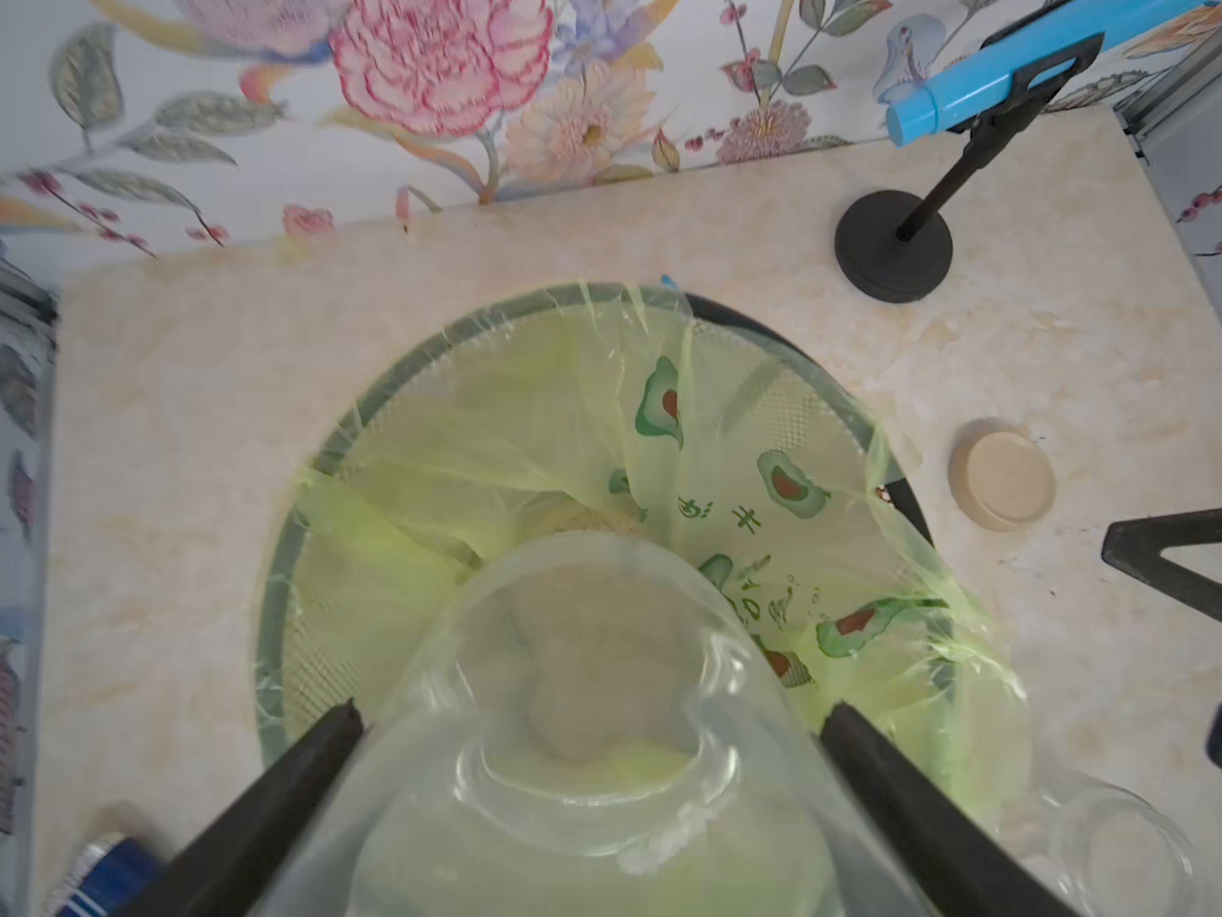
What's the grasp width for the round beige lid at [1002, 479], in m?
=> 0.087 meters
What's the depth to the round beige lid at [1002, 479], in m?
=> 0.446 meters
